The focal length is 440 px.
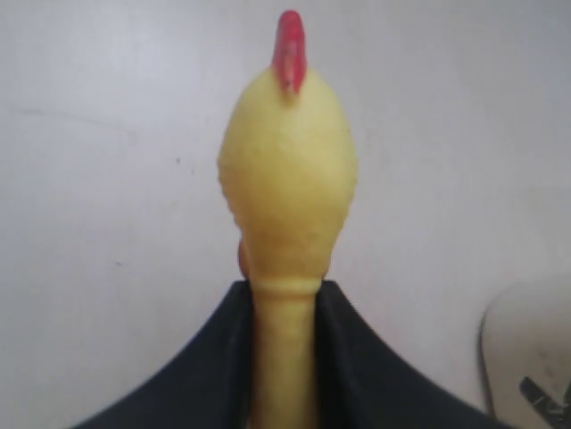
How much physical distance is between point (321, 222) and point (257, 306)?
0.025m

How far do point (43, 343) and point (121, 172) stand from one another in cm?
8.9

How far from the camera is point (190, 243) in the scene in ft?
0.773

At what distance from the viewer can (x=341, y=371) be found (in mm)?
76

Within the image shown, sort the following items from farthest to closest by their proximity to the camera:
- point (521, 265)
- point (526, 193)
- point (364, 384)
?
1. point (526, 193)
2. point (521, 265)
3. point (364, 384)

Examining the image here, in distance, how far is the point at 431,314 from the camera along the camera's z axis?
287 mm

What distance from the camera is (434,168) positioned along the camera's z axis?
0.327 meters

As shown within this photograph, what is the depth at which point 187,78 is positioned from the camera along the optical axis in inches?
10.59

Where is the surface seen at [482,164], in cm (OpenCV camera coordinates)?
(15.6, -2.5, 34.8)

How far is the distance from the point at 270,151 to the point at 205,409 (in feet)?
0.170

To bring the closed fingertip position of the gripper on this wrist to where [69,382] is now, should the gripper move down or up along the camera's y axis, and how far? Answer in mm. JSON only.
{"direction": "down", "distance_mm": 51}

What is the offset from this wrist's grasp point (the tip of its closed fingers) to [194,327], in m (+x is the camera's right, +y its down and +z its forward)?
(-0.044, 0.034, 0.102)

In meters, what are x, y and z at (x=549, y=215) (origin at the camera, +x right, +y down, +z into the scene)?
(0.215, 0.016, 0.359)

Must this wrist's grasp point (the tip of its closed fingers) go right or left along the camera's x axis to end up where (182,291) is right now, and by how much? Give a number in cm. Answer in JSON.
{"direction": "left", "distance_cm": 5.2}

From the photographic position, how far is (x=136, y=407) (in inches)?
2.50

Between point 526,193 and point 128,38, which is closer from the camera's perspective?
point 128,38

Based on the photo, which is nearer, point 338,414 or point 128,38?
point 338,414

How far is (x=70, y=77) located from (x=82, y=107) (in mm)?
19

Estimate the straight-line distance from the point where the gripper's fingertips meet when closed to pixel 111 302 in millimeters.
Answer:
125

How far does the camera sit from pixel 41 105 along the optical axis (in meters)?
0.230

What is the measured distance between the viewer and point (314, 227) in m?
0.098

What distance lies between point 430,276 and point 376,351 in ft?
0.755

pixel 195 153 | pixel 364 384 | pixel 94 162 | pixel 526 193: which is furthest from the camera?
pixel 526 193

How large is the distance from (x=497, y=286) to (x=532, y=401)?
3.22 inches

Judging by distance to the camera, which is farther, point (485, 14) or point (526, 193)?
point (485, 14)

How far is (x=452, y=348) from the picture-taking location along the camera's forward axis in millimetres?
285

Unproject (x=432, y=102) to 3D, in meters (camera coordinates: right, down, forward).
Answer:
(0.117, -0.074, 0.348)
